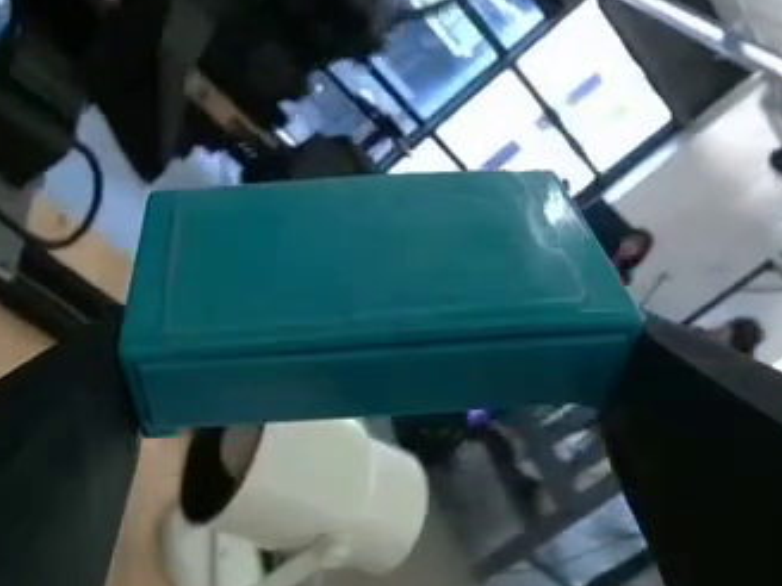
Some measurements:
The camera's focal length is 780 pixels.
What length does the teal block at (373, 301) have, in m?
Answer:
roughly 0.06 metres
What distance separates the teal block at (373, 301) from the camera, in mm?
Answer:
roughly 96 millimetres
